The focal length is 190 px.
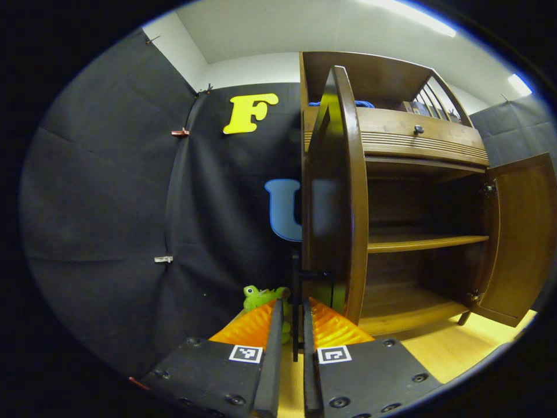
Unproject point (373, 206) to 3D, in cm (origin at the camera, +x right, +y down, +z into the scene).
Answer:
(39.8, -1.4, 70.3)

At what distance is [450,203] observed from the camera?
485 millimetres

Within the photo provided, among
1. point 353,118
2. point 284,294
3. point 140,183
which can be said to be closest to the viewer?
point 353,118

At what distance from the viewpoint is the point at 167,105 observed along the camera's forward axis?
0.710 metres

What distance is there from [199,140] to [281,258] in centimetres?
84.5

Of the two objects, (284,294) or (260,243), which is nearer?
(284,294)

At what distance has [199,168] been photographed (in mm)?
894

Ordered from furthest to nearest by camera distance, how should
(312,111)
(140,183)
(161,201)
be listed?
(161,201), (140,183), (312,111)

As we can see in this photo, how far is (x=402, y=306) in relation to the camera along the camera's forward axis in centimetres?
48.2

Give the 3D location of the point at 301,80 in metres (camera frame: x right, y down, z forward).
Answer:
(0.064, -0.462, 0.451)

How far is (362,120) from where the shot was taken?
1.227 ft

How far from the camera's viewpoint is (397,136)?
1.149ft

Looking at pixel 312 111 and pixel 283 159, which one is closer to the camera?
pixel 312 111

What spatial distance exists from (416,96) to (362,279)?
1.081 metres

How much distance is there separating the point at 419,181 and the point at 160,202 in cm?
119.7

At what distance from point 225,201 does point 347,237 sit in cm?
84.5

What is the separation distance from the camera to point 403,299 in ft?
1.739

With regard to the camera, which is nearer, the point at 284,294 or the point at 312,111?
the point at 312,111

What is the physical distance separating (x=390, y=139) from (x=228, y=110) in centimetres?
93.5

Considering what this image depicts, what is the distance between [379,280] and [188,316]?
1.035 meters

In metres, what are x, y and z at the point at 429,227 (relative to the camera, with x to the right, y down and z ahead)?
(0.665, 0.090, 0.619)

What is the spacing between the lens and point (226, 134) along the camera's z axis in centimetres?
91.7

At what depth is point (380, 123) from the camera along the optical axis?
0.362 metres
